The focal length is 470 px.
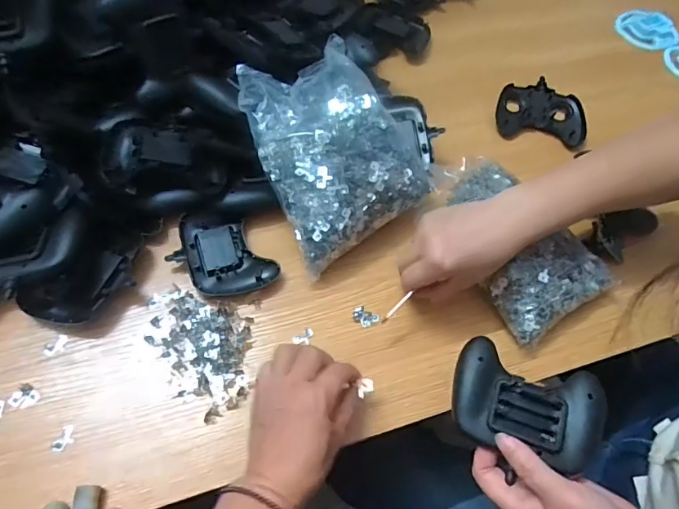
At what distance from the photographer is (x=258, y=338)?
0.479m

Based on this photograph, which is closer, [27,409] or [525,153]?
[27,409]

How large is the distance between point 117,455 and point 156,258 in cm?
20.3

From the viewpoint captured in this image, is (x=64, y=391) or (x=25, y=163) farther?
(x=25, y=163)

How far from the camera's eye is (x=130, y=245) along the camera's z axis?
1.674 feet

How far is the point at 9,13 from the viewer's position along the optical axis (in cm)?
48.2

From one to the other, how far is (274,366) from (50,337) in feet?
0.826

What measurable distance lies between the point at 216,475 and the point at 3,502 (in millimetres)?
188

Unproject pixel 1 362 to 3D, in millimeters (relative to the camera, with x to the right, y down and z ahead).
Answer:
(-335, 107, 461)

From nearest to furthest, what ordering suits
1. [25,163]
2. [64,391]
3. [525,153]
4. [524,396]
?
[524,396], [64,391], [25,163], [525,153]

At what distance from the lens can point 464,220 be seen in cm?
42.2

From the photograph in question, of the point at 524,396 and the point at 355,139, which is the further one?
the point at 355,139

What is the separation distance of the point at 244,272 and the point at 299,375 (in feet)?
0.547

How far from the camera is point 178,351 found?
466mm

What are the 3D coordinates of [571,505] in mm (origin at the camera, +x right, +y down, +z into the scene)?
(169, 183, 340)

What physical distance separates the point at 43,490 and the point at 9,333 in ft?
0.528

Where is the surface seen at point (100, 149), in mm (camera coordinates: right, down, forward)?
(-250, -110, 487)

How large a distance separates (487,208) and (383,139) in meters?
0.139

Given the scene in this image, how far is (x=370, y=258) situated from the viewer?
531 millimetres

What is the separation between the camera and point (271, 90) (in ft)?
1.565

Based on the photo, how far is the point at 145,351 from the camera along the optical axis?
0.468m

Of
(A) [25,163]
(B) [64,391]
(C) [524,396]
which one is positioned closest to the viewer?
(C) [524,396]

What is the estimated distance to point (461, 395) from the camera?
0.402 meters
